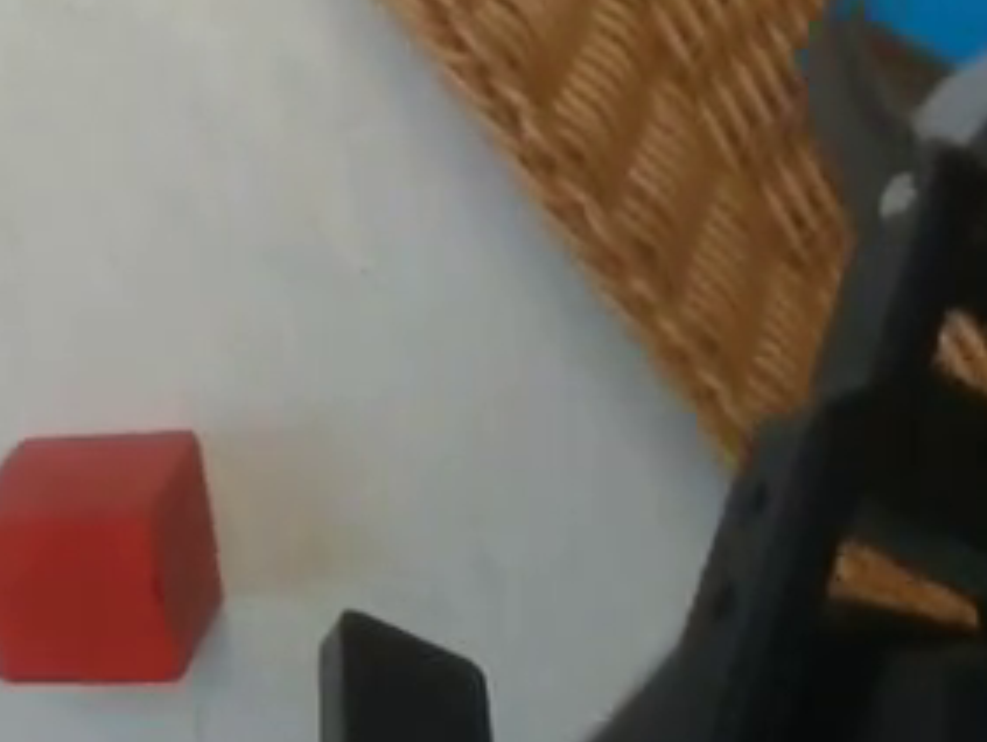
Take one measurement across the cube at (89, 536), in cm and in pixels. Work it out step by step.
Physical size ≈ 6.4 cm
Opposite edges: (85, 439), (97, 681)
Apparent size = √((97 - 85)² + (681 - 439)²) = 242 px
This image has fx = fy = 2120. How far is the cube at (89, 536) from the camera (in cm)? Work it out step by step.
Depth = focal length × physical size / apparent size = 2120 × 6.4 / 242 = 56.1 cm
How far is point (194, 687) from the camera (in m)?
0.593
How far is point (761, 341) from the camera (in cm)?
47.2
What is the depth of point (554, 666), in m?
0.571
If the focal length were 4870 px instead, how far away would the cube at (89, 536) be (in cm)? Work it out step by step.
Depth = focal length × physical size / apparent size = 4870 × 6.4 / 242 = 128.8 cm
